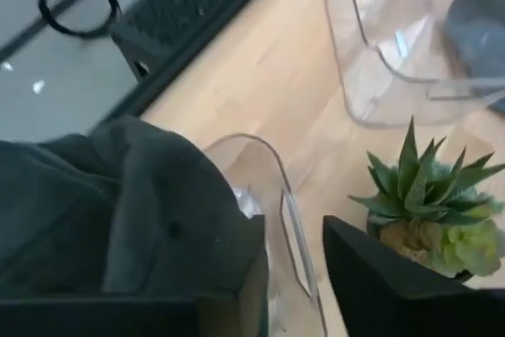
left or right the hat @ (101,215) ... left
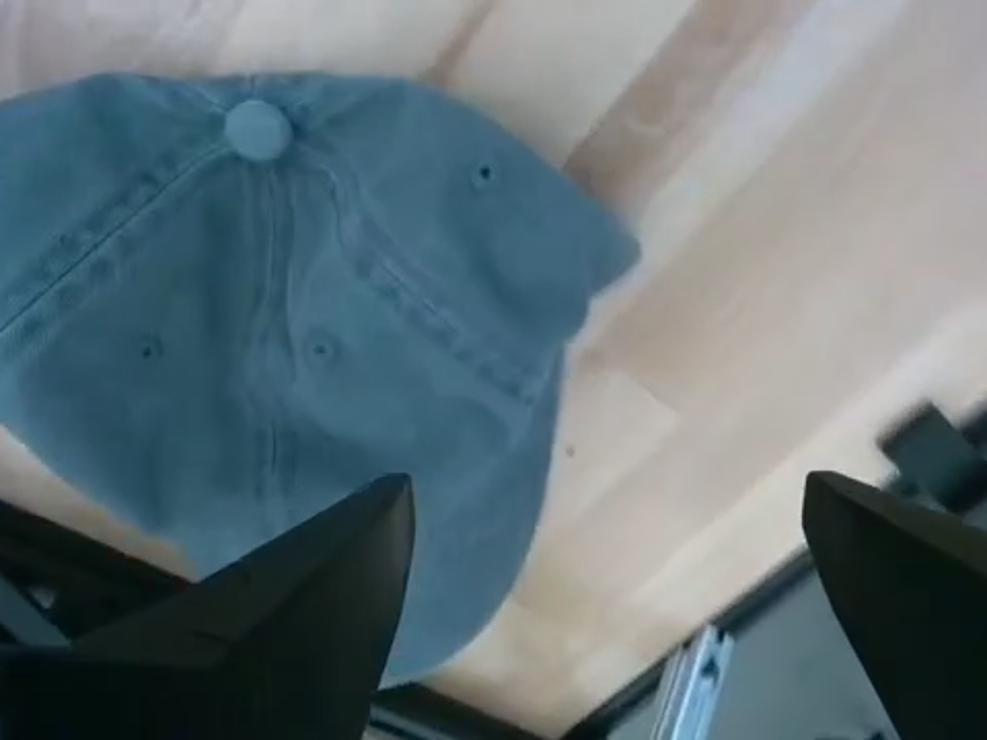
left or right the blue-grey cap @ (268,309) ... left
